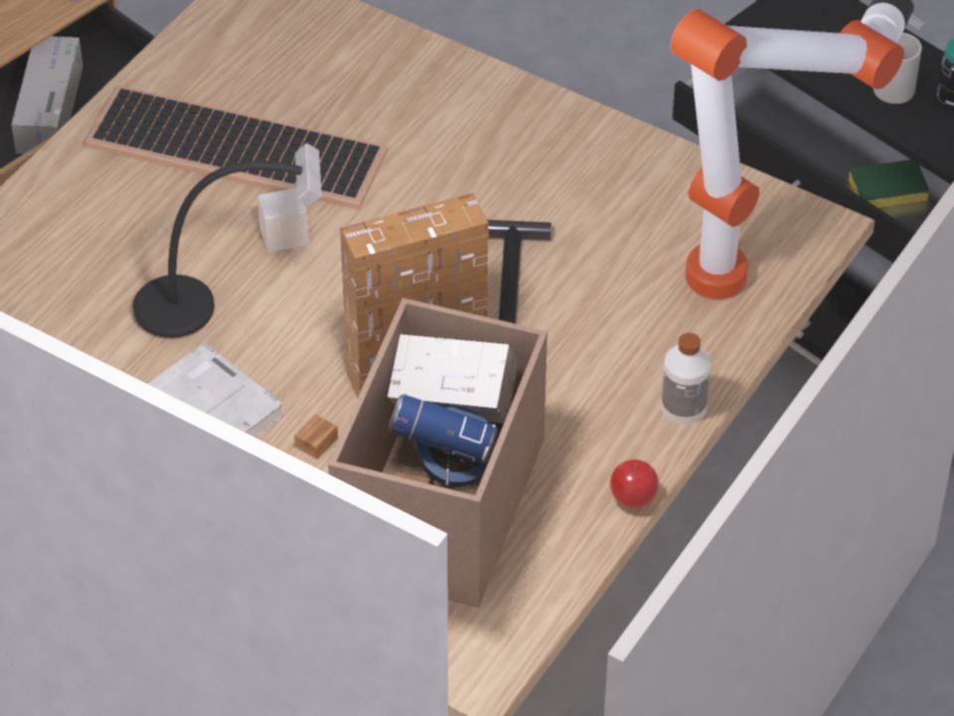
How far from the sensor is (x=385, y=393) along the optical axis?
3.831 meters

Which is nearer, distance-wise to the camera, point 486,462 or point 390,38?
point 486,462

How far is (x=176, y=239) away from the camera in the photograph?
400.8 centimetres

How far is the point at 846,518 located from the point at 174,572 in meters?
1.025

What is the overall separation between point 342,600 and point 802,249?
3.747 feet

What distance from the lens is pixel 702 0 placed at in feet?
18.221

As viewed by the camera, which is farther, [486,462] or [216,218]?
[216,218]

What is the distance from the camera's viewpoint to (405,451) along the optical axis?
12.948ft

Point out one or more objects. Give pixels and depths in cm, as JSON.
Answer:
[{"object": "can", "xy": [442, 429], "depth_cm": 371.4}]

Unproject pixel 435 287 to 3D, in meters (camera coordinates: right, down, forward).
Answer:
(-0.055, -0.094, 3.887)

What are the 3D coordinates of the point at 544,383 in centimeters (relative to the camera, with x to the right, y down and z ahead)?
(8.9, 3.4, 386.5)

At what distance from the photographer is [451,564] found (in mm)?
3724

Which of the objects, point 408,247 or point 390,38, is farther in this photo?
point 390,38

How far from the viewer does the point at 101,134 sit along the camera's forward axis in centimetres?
433.6

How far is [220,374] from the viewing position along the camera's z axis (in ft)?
13.151

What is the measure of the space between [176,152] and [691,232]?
0.775 m

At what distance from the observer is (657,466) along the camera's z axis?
393.4 cm

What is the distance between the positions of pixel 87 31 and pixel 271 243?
3.197 ft
